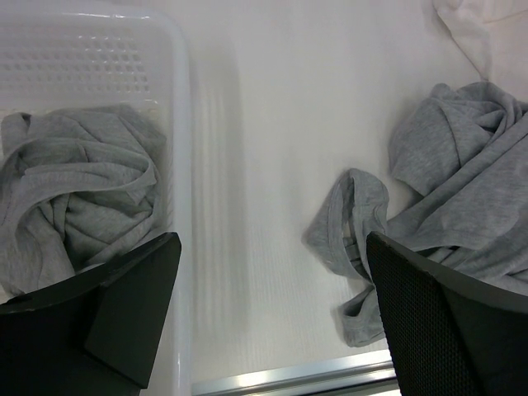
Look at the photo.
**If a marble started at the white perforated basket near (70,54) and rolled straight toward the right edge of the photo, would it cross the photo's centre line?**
Yes

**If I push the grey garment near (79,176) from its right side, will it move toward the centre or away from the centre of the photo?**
Away from the centre

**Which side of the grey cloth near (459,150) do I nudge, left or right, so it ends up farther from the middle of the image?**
Left

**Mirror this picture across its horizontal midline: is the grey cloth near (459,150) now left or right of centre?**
Right

